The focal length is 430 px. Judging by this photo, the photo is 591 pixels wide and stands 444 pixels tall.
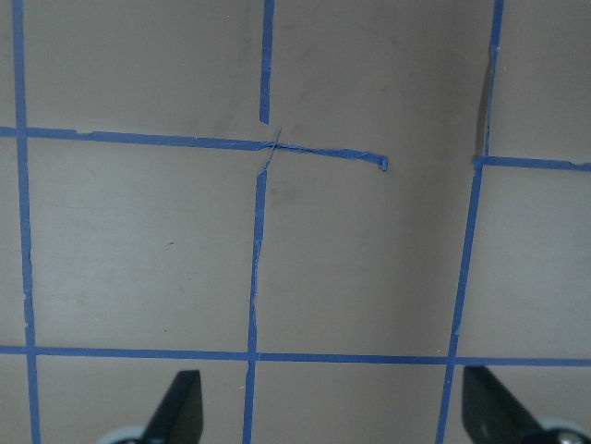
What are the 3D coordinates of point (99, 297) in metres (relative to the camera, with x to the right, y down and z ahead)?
(-0.217, 0.081, 0.471)

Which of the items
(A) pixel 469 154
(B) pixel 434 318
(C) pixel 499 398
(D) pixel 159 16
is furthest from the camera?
(B) pixel 434 318

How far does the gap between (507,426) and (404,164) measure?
378 mm

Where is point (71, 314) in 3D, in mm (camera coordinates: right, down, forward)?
(-248, 101, 472)

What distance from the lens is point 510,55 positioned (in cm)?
45.3

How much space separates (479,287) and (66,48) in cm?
51.1

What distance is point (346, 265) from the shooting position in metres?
0.48

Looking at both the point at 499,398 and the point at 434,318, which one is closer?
the point at 499,398

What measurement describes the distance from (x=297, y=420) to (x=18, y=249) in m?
0.37

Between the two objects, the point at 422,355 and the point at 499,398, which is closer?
the point at 499,398

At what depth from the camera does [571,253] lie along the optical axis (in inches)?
19.66

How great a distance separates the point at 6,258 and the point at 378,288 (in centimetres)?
40.6

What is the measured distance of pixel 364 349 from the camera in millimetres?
504

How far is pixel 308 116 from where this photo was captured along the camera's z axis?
17.73 inches

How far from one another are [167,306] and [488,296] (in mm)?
369

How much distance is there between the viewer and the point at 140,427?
503mm

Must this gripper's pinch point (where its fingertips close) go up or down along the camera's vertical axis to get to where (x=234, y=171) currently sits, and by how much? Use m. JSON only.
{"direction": "up", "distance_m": 0.113}

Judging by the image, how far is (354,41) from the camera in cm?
43.9

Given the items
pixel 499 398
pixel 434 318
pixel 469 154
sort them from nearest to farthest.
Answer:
pixel 499 398, pixel 469 154, pixel 434 318

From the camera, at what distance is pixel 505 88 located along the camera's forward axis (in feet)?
1.50

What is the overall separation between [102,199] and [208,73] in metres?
0.17

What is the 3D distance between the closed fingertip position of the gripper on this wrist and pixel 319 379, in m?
0.37

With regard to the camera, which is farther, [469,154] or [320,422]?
[320,422]

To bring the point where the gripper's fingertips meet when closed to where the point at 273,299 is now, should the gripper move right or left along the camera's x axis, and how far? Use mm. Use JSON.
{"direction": "left", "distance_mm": 38}

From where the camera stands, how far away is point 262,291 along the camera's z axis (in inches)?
18.99

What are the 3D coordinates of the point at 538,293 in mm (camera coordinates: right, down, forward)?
(286, 83, 506)

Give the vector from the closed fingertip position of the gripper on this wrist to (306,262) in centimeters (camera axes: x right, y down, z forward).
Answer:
(-0.2, -1.5, 31.9)
